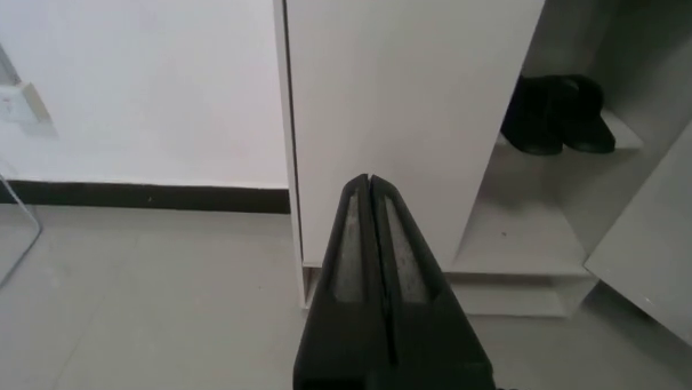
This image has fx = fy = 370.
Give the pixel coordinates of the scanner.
No scanner in this image.

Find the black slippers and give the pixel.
(557, 113)

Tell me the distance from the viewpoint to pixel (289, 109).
18.6 inches.

